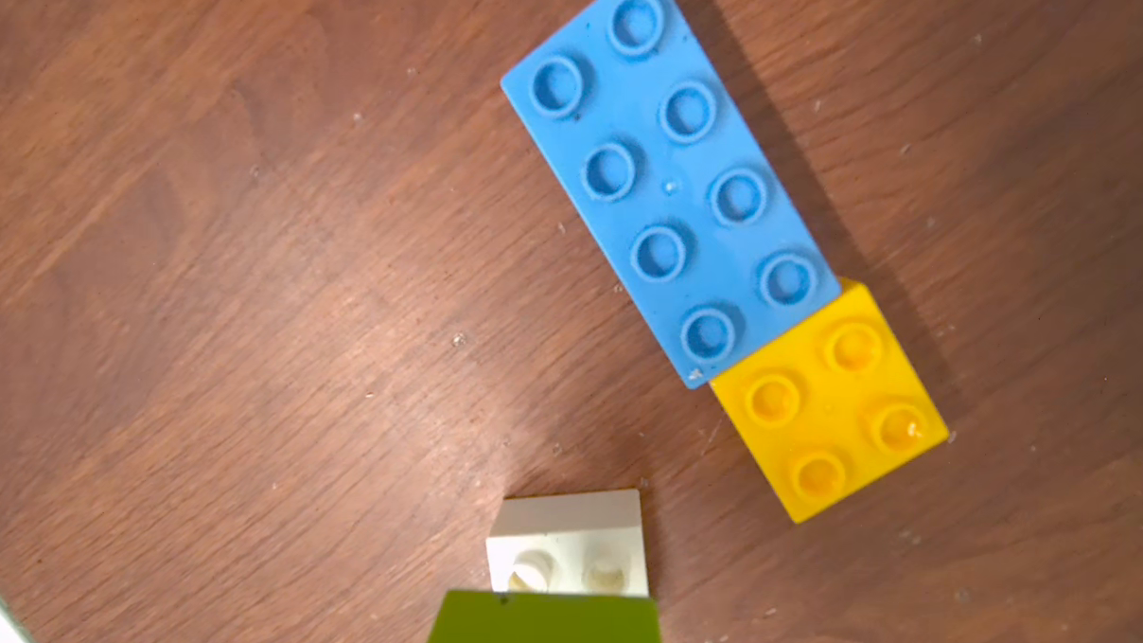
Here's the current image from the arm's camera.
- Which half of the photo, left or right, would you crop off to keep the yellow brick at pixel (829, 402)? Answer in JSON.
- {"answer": "left"}
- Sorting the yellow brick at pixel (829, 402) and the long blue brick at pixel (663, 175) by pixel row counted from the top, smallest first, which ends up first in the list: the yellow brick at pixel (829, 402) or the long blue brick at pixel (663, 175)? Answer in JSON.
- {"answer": "the long blue brick"}
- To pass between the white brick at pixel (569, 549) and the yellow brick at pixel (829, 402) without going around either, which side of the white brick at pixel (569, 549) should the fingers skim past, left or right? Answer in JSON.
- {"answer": "right"}
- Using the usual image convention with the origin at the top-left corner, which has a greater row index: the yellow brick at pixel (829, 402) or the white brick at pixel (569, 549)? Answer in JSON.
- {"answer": "the white brick"}
